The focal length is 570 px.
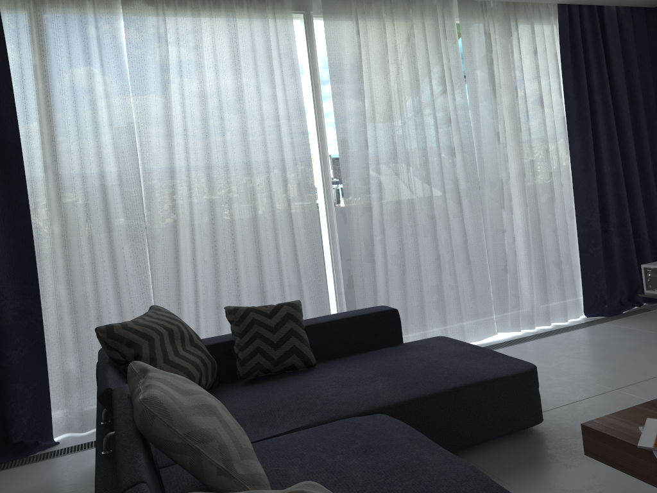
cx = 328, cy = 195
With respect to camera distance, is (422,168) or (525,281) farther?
(525,281)

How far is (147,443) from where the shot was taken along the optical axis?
5.36ft

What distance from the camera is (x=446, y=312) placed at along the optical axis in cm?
406

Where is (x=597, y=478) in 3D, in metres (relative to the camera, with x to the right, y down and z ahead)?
(1.00, 1.06, 2.12)

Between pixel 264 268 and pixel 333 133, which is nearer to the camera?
pixel 264 268

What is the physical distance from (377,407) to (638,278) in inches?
135

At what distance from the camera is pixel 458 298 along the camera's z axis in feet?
13.5

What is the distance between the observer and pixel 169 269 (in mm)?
3451

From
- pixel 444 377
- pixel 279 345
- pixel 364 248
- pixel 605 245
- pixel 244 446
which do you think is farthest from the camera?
pixel 605 245

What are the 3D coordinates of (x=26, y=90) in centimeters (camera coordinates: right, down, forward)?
(-171, -60, 321)

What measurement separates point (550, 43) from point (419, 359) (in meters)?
3.05

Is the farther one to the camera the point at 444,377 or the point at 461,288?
the point at 461,288

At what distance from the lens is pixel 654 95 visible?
4965 millimetres

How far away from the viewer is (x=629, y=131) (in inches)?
189

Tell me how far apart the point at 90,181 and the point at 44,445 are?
4.78 ft

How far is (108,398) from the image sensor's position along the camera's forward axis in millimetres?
1902

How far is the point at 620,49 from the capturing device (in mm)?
4831

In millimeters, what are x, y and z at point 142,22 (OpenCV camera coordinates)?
(-1141, -1059, 3468)

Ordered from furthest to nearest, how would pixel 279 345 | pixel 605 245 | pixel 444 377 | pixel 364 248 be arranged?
pixel 605 245 → pixel 364 248 → pixel 279 345 → pixel 444 377

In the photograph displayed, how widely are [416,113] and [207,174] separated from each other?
1.56 meters

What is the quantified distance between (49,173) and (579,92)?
4000 mm

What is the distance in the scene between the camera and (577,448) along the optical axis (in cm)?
238

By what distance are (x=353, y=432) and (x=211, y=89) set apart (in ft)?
7.78
